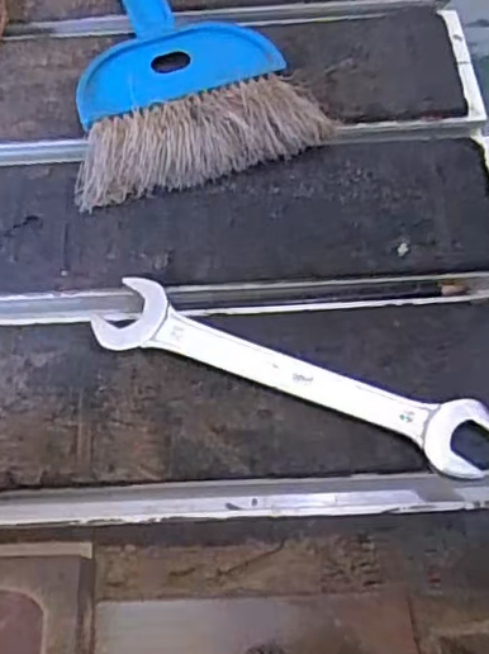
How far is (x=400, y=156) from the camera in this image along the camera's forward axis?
1.389 feet

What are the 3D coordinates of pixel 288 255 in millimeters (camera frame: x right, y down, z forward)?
(23, -38, 396)

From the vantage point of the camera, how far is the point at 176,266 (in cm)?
39.4

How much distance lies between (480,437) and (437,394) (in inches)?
1.02

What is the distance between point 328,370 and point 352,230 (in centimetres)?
8.2

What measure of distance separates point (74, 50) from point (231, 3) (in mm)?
108

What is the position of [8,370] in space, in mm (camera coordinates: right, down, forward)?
(-117, 22, 366)

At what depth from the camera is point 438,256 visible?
39.8 cm

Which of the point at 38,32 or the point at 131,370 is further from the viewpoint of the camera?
the point at 38,32

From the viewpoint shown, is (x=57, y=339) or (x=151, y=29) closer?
(x=57, y=339)

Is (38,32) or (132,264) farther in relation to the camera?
(38,32)

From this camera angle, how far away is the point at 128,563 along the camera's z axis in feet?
1.095

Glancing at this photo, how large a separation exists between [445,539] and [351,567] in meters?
0.042

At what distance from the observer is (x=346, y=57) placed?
0.443m

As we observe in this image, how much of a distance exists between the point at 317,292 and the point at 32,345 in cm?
14.8

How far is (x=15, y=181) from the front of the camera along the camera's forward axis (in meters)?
0.409

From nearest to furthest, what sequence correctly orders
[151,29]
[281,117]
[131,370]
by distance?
[131,370]
[281,117]
[151,29]

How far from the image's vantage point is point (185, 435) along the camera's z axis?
35.7cm

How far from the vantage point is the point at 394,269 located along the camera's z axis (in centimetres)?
39.7

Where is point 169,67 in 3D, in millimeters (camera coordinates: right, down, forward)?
(-45, -155, 433)

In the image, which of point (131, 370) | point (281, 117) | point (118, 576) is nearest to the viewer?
point (118, 576)

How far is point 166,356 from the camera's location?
369 mm

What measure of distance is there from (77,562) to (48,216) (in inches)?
8.53
